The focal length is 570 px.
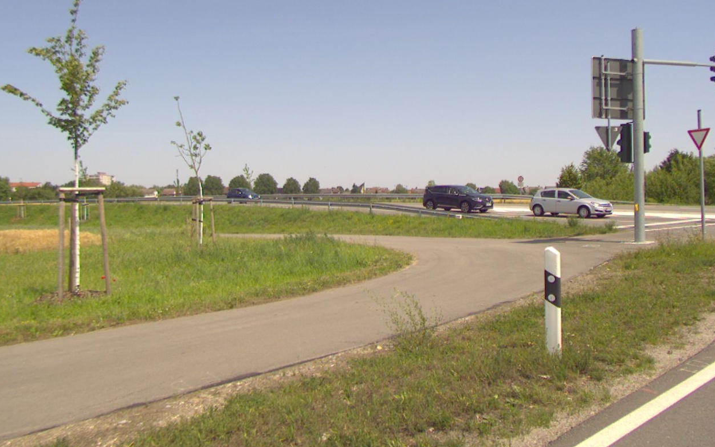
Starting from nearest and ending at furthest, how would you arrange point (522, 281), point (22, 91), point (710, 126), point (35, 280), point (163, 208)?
point (22, 91), point (522, 281), point (35, 280), point (710, 126), point (163, 208)

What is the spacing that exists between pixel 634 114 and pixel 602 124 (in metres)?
1.20

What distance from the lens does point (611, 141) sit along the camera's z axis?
17.0 m

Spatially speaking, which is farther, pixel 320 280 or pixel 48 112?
pixel 320 280

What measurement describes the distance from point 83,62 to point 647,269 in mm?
11236

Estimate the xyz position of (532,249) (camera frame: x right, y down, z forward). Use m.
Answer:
(4.81, 0.66, 16.02)

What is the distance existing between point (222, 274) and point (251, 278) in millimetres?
1583

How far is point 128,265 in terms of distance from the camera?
14.3m

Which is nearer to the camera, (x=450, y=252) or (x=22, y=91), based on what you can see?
(x=22, y=91)

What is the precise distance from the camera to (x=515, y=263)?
43.6 feet

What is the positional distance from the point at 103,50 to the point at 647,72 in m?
15.6

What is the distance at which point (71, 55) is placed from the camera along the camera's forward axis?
931 cm

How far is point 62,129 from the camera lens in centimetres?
935

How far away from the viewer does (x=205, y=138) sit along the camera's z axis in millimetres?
19501

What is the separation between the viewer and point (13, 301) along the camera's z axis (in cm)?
862

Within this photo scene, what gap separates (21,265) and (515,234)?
15521 mm

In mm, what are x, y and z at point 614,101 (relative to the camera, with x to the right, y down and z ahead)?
(7587, -3484, 17063)

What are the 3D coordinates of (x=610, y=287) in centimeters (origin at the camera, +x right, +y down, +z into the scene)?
(399, 97, 927)

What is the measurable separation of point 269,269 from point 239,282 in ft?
6.59

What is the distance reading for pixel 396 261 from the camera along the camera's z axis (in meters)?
13.9

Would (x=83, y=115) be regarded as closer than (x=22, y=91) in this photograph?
No

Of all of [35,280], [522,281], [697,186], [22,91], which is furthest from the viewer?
[697,186]

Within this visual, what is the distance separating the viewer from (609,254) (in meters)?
14.4
